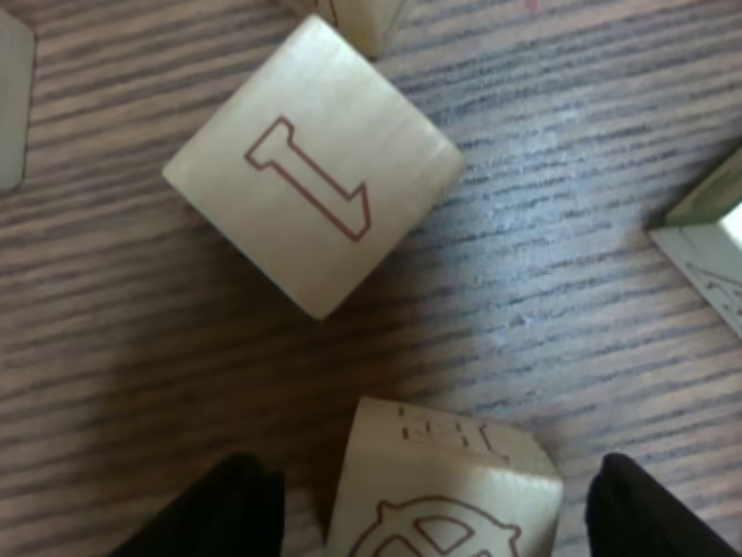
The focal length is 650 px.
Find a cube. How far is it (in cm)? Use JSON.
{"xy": [448, 492], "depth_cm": 8.1}
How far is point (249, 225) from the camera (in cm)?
8.6
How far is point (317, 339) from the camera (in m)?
0.12
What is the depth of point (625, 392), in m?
0.12
